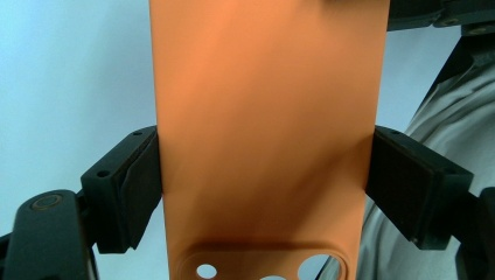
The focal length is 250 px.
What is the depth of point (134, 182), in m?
0.069
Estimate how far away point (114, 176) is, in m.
0.061
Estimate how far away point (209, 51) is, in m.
0.074
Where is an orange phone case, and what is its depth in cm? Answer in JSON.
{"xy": [266, 63], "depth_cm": 7.5}
